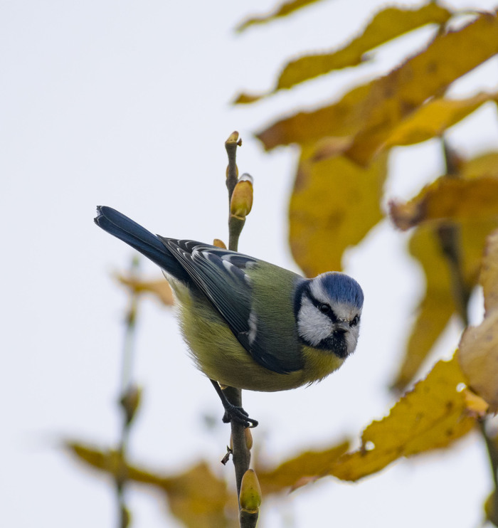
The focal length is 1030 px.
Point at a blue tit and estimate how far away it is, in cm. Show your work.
Position in the image: (250, 313)
Endpoints: (94, 219), (342, 362)
Span in the image = sqrt((342 - 94)**2 + (362 - 219)**2) = 286 px
Real span ~ 10.3 cm
Depth = focal length * real span / span in the image = 1030 * 10.3 / 286 = 37.1 cm
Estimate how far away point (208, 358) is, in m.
0.355
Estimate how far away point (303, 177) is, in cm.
27.4
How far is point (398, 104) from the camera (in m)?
0.244
